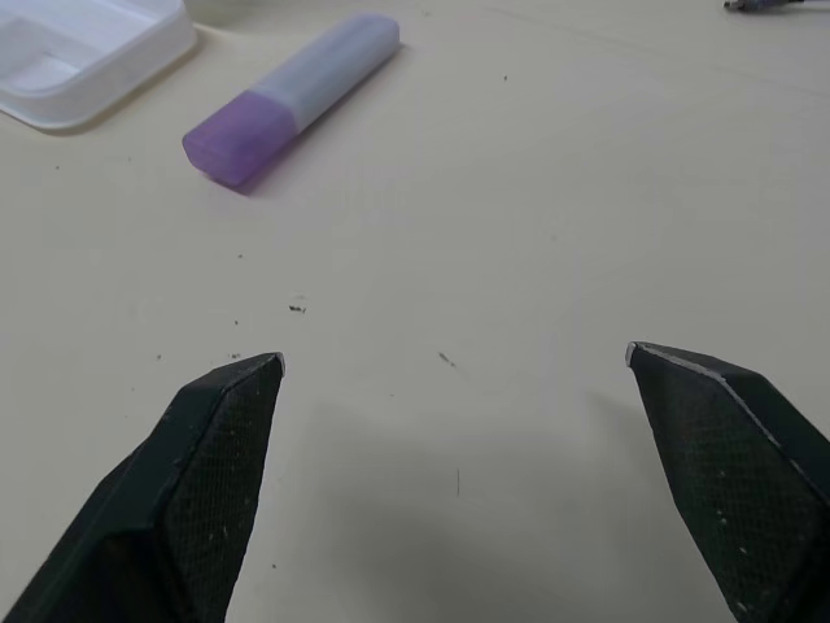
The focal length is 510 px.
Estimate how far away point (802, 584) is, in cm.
6.1
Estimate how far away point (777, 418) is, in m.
0.067
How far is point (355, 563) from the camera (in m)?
0.097
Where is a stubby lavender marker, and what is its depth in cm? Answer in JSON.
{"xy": [240, 136], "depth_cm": 17.7}
